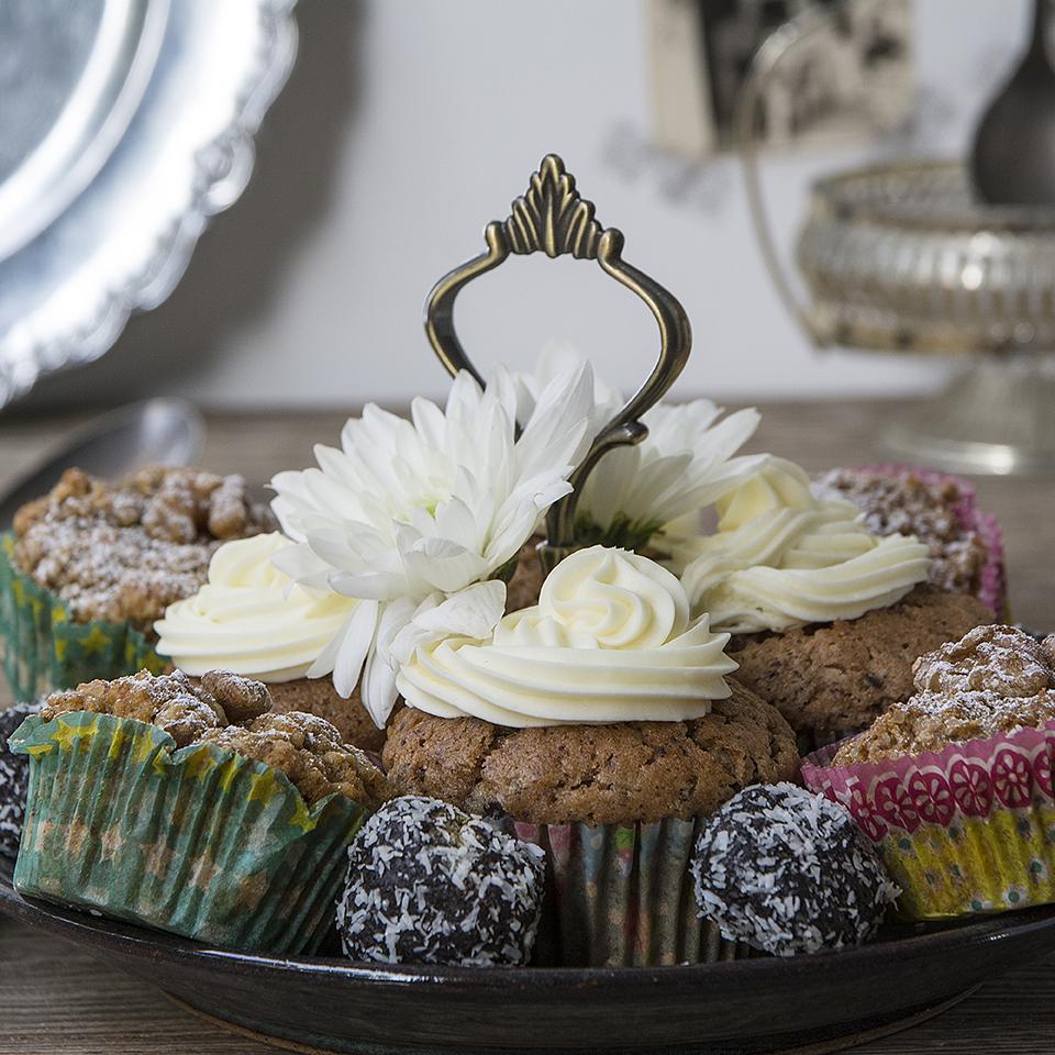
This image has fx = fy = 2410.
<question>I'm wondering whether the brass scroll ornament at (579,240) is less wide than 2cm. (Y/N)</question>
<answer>N</answer>
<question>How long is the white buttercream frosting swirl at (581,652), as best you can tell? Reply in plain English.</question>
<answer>Somewhere around 6.3cm.</answer>
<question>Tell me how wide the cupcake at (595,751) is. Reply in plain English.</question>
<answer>roughly 7.7cm</answer>
